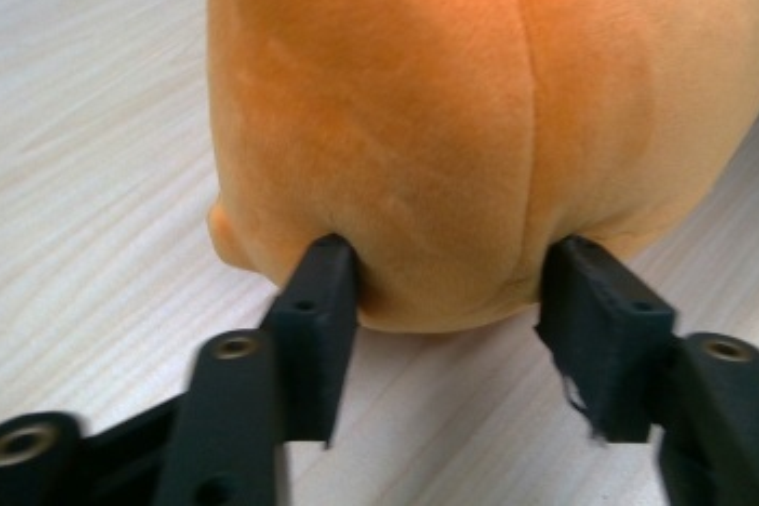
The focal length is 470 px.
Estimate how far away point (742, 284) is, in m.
0.153
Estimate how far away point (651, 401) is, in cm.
7.6
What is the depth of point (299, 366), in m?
0.075
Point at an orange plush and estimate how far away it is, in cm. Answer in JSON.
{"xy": [455, 124], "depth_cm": 8.5}
